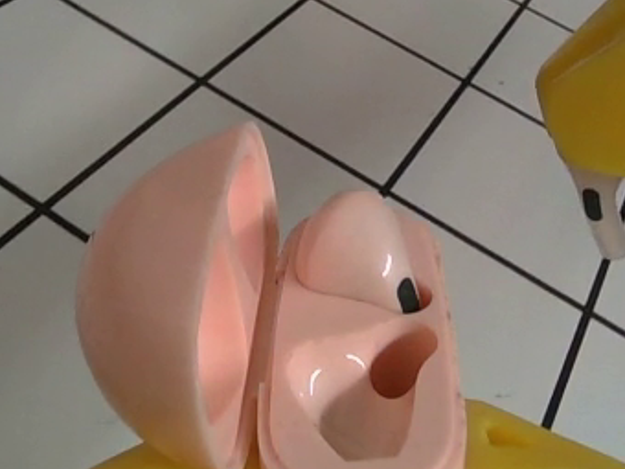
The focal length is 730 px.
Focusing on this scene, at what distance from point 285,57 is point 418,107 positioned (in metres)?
0.07

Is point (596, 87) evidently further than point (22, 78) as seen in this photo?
No

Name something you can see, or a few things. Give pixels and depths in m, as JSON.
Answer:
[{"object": "open pink charging case", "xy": [353, 434], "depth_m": 0.075}]

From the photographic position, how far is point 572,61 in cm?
12.9

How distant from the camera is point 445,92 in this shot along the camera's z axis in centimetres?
37.3

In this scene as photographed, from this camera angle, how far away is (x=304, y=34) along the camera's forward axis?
377 millimetres

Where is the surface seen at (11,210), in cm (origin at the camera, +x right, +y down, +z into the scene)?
(-11.2, -0.9, 27.4)

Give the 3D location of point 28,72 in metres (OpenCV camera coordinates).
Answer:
(-0.124, -0.071, 0.318)

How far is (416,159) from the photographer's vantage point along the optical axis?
1.111 feet

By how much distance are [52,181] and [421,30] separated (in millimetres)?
222

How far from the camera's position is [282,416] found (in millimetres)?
72

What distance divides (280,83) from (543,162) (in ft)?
0.45

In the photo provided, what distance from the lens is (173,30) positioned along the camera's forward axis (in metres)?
0.36

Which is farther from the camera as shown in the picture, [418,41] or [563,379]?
[418,41]

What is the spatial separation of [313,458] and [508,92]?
0.35m

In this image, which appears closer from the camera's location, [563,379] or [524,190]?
[563,379]

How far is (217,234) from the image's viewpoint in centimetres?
7.1

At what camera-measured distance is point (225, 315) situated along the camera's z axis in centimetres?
7.5
